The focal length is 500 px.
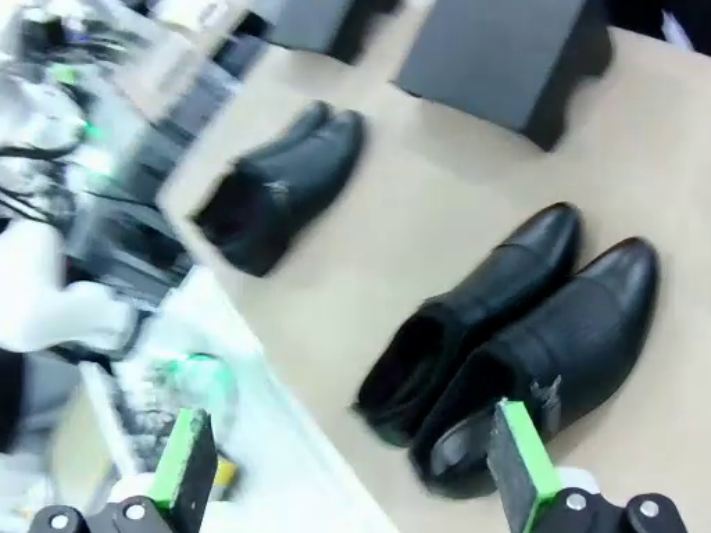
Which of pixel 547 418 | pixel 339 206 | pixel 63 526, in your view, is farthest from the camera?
pixel 339 206

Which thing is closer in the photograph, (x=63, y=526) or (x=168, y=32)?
(x=63, y=526)

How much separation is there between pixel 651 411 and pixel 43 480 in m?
1.328

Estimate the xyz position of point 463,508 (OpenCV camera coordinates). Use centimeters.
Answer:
(9.7, 21.2, 40.1)

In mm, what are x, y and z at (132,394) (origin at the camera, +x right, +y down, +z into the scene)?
(-476, 273, 980)

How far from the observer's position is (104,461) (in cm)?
89.4

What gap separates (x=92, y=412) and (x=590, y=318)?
104.4cm

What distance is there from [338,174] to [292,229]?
0.095 metres

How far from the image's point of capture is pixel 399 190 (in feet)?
1.997

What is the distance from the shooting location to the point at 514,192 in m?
0.510

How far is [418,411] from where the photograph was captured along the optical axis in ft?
1.230

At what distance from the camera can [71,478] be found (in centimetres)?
95.1

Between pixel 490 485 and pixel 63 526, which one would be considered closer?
pixel 63 526

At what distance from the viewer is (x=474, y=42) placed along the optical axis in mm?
518

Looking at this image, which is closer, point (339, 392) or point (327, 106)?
point (339, 392)

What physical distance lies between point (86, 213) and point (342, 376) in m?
1.594

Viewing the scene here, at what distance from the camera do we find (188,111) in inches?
74.27

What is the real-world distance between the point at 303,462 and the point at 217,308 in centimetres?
38.8

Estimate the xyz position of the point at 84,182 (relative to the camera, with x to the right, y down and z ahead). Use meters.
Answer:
(-1.044, -0.334, 1.733)

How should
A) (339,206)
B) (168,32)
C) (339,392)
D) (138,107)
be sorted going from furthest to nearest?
(168,32) > (138,107) > (339,206) > (339,392)

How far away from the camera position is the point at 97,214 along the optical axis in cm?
175.3

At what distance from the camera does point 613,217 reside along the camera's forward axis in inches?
16.98

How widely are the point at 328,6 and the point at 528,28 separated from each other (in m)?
0.399
